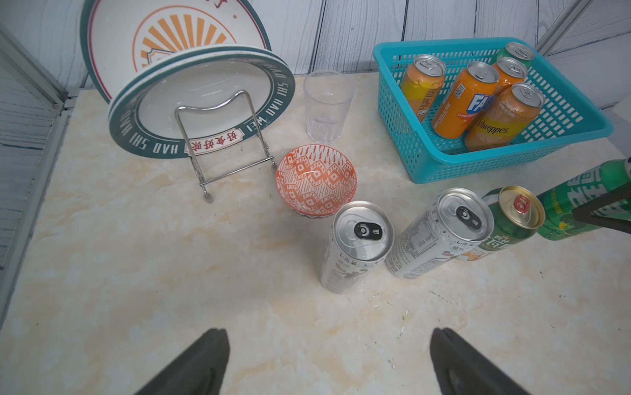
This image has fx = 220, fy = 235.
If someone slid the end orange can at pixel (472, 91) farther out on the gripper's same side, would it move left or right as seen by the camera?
Right
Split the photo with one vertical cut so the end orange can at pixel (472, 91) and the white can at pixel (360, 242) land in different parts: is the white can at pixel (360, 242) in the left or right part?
Left
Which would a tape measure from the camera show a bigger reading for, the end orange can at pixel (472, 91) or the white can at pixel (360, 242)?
The end orange can
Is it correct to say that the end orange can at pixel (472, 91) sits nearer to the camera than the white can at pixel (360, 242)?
No
